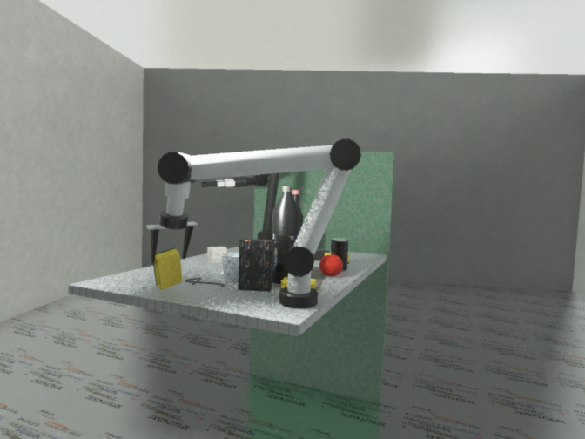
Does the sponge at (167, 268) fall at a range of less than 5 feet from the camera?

yes

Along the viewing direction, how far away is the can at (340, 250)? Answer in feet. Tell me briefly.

4.8 feet from the camera.

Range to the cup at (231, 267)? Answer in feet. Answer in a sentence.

The camera is 4.1 feet from the cup at (231, 267).

